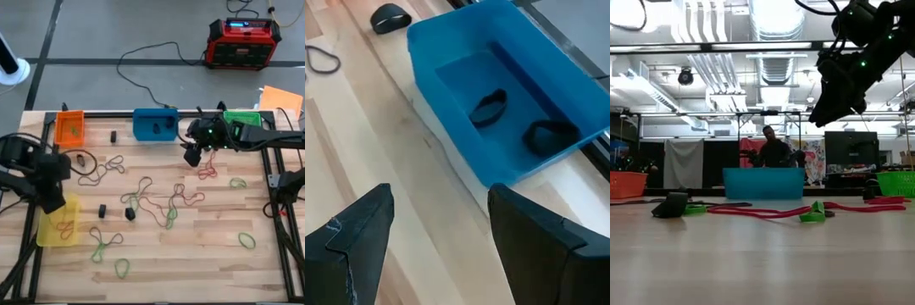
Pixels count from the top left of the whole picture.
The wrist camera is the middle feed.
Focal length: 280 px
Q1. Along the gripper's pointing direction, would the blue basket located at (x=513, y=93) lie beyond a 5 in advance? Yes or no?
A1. Yes.

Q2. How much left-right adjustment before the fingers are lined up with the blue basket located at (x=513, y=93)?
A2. 3.9 in right.

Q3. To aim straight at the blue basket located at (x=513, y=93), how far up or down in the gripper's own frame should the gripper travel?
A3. 0.2 in up.

